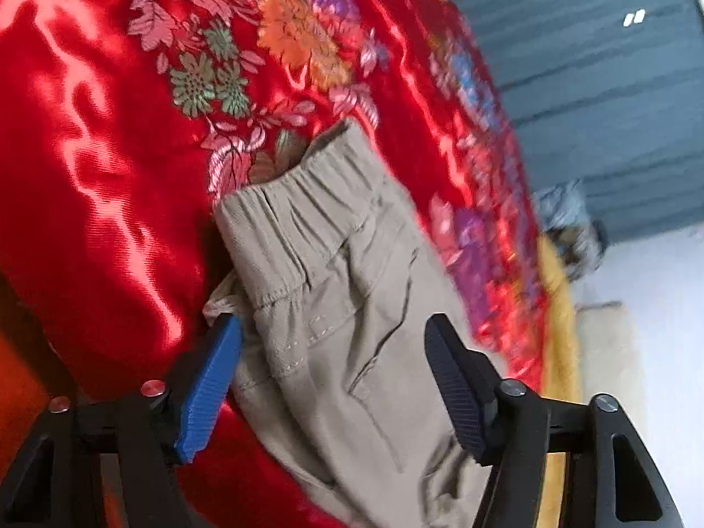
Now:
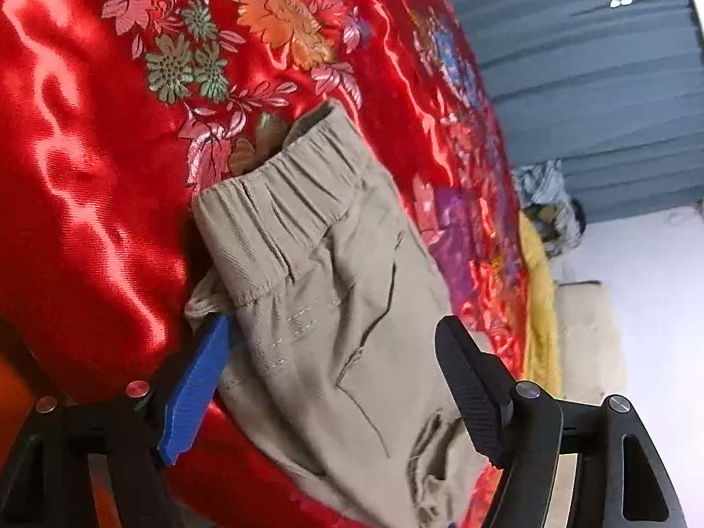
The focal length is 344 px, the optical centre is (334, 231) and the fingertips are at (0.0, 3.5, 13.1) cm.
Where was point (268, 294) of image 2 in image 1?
[286, 298]
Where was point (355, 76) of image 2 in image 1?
[372, 96]
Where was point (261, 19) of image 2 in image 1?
[280, 41]
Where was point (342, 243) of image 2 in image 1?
[359, 255]
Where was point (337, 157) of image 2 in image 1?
[354, 172]
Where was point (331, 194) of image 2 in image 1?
[348, 207]
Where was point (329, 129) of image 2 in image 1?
[345, 145]
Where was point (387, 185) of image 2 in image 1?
[403, 202]
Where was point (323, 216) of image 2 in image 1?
[340, 228]
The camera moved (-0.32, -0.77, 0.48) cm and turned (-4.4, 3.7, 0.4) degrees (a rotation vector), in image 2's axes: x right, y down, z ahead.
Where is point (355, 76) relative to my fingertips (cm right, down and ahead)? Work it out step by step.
Same point in image 1: (372, 96)
Lens distortion: too large to triangulate
Depth ≈ 27.9 cm
Right of the camera ≈ 1.9 cm
Down from the camera ≈ -13.6 cm
From the fingertips = (right, down, depth) − fingertips = (1.9, -13.6, 27.9) − (0.0, 3.5, 13.1) = (1.9, -17.1, 14.8) cm
If I closed now, would that point be between the fingertips? no
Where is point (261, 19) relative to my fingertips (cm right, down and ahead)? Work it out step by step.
Same point in image 1: (280, 41)
Lens distortion: too large to triangulate
Depth ≈ 19.1 cm
Right of the camera ≈ -4.8 cm
Down from the camera ≈ -13.9 cm
From the fingertips = (right, down, depth) − fingertips = (-4.8, -13.9, 19.1) − (0.0, 3.5, 13.1) = (-4.8, -17.4, 6.0) cm
If I closed now, would that point be between the fingertips? no
